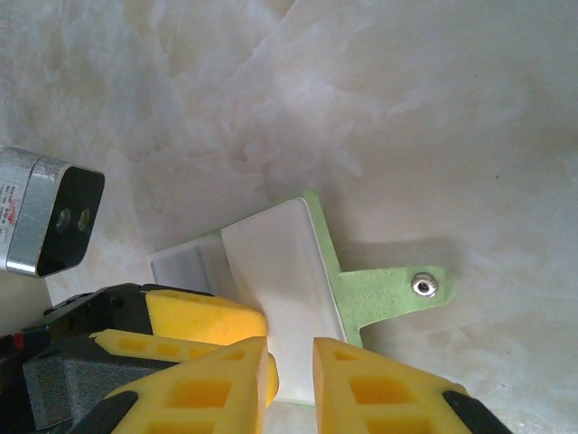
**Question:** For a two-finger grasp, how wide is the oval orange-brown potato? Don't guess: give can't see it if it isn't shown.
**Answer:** can't see it

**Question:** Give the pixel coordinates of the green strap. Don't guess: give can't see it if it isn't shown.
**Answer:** x=397, y=289

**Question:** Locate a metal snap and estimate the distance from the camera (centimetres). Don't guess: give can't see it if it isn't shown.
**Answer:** x=423, y=286, 14.5 cm

